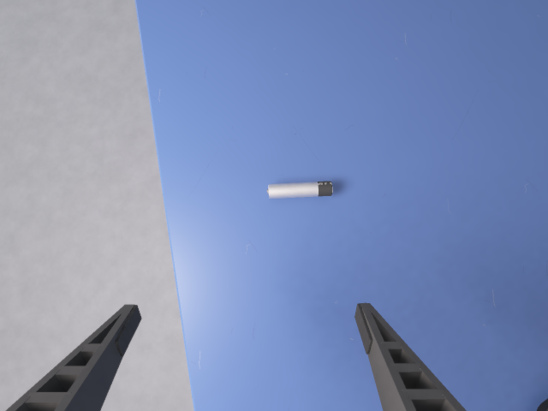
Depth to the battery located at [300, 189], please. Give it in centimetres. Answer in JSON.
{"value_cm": 19.1}
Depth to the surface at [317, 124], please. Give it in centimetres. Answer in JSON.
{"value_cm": 20.9}
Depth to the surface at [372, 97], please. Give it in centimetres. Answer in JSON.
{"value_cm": 21.0}
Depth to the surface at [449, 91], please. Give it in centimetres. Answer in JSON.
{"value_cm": 20.8}
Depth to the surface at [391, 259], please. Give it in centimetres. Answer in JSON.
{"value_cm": 19.0}
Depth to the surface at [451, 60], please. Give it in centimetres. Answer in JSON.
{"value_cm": 21.2}
